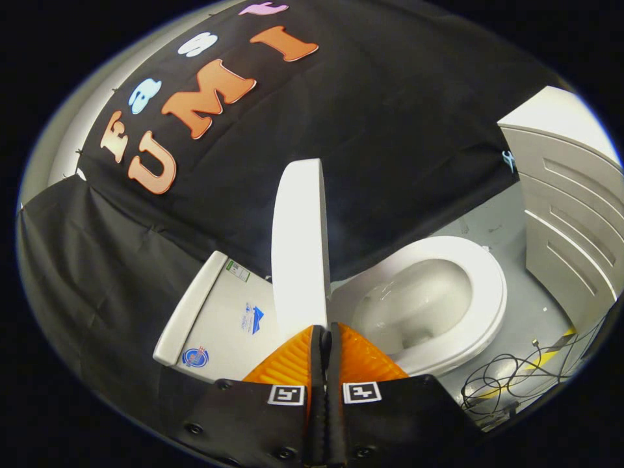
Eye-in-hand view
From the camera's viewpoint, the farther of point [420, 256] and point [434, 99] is point [434, 99].
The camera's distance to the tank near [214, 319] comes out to 36.1 centimeters.
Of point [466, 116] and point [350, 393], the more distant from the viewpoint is point [466, 116].
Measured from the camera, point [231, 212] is 107.5 centimeters away.
